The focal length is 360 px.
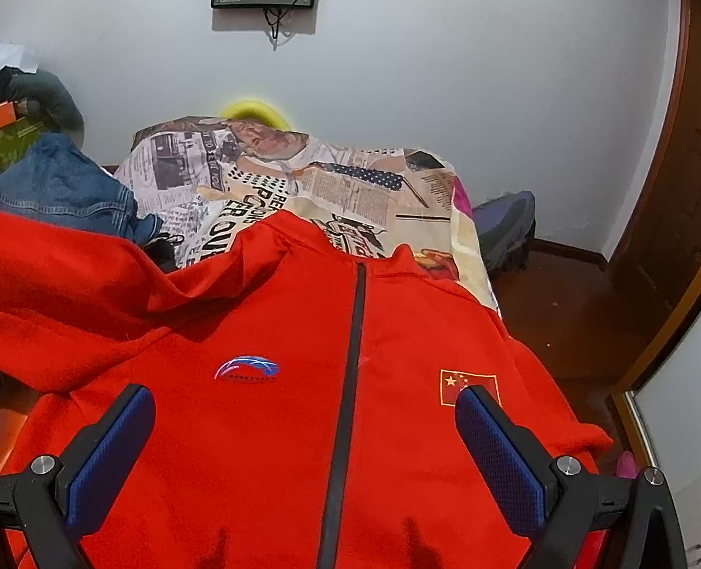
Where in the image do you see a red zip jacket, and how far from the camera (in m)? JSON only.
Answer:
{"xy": [255, 427], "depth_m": 0.251}

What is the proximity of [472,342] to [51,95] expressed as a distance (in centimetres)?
173.3

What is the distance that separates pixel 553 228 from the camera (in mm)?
1732

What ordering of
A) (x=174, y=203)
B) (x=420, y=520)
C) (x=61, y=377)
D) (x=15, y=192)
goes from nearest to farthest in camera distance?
(x=420, y=520) → (x=61, y=377) → (x=15, y=192) → (x=174, y=203)

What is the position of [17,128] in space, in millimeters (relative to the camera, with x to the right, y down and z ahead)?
(-1336, -672, 874)

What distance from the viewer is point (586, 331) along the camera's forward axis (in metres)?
1.326

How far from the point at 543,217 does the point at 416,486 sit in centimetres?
185.4

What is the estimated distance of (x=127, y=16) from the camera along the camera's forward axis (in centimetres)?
94.8

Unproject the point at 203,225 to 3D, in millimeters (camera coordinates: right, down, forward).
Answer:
(-221, -90, 504)

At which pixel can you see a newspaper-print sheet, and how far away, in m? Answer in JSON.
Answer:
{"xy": [313, 184], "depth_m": 0.672}

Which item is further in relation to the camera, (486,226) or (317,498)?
(486,226)

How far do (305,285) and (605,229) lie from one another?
212.2cm

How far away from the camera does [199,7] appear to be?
998 millimetres

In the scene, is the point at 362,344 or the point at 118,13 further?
the point at 118,13

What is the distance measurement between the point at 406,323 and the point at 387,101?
125.5 centimetres

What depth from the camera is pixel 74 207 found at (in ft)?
1.089

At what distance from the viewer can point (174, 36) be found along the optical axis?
3.465 feet

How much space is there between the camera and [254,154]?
2.309ft

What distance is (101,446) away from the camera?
2.60 inches
